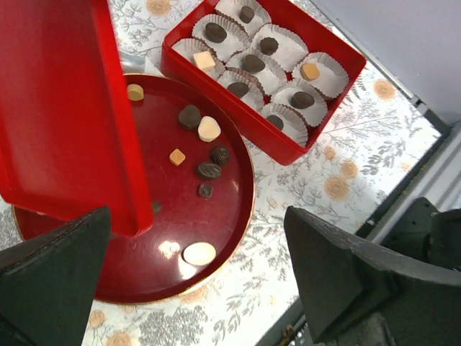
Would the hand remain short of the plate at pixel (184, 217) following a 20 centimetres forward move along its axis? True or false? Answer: False.
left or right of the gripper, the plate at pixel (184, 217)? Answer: Left.
